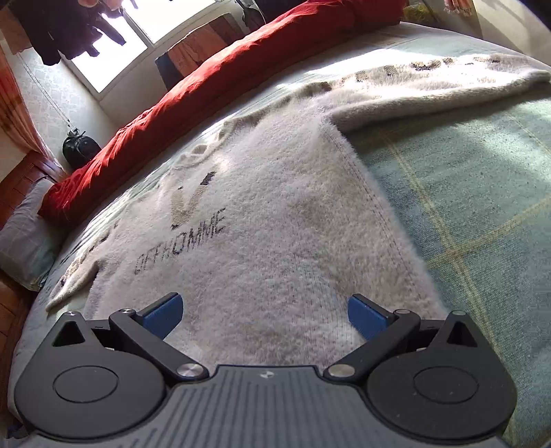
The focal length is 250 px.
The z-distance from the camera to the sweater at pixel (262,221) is 22.7 cm.
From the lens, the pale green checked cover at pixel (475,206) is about 13.7 cm away.
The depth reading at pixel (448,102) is 19.2 cm.
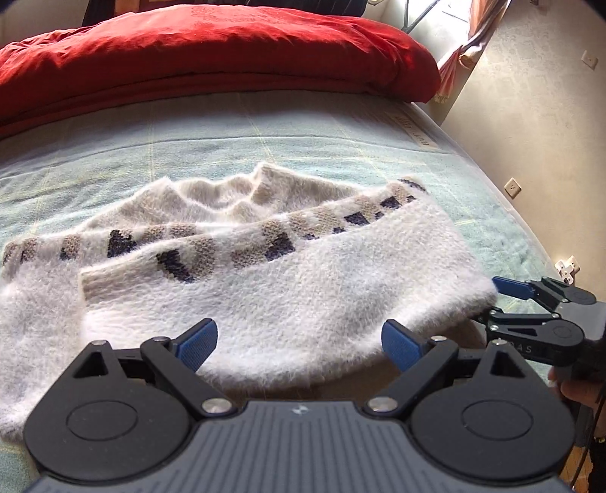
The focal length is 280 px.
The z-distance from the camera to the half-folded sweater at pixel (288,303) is 20.7 cm.
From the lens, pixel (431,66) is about 62.3 cm away.
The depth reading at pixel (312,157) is 38.4 cm.
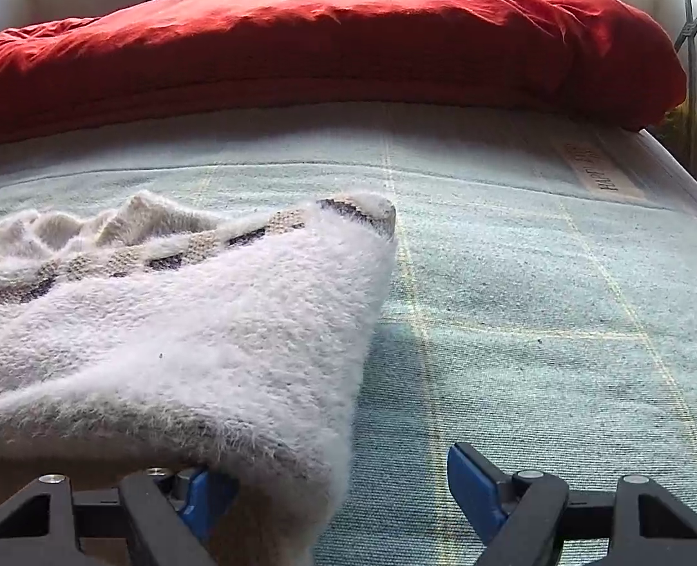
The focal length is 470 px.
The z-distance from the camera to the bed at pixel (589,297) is 29.4 cm.
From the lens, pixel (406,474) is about 18.7 cm away.
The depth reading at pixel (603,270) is 32.3 cm.
